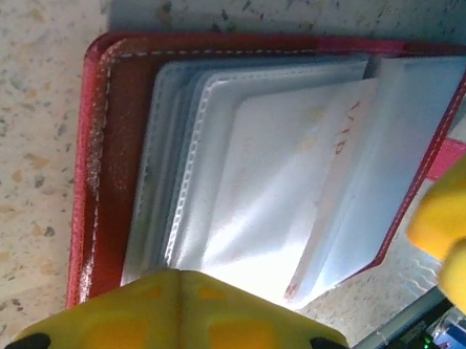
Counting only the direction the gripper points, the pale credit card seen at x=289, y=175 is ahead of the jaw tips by 2 cm.
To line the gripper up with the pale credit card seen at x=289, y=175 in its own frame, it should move 3 cm to the right and 2 cm up.
